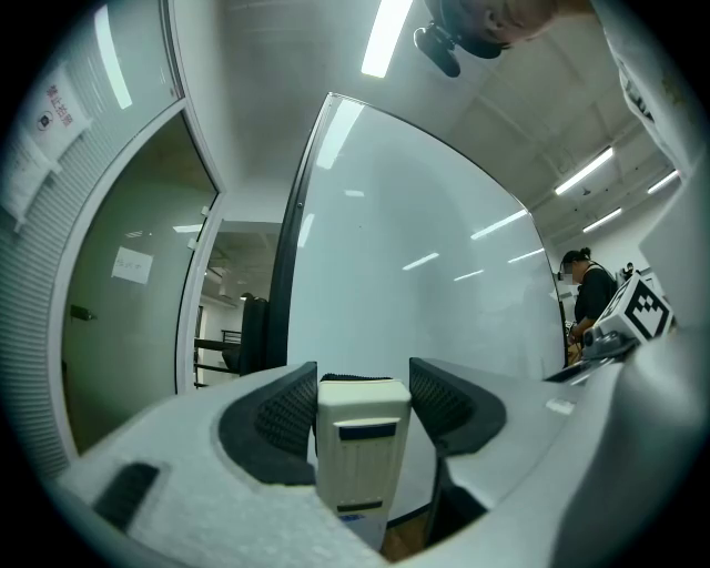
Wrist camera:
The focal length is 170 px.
**Is the point at (511, 310) nearer the camera than the point at (409, 320), or is it the reverse?**
The nearer one is the point at (409, 320).

**Distance of the point at (353, 398) from the lens?**
It's 7.2 centimetres away.

**What's the distance to the point at (341, 254) from the camera position?**
It's about 18.5 centimetres away.

**the depth at the point at (485, 315)?**
Looks like 25.0 centimetres.

**Say whether the point at (246, 189) sits closer to the lens than the point at (480, 221) does. Return a boolean.**
False

**Distance from the point at (480, 221) to the point at (485, 315)?**
23.6 centimetres or so.

**what is distance between the point at (341, 254) and the point at (353, 398)**
My estimate is 14.4 centimetres.

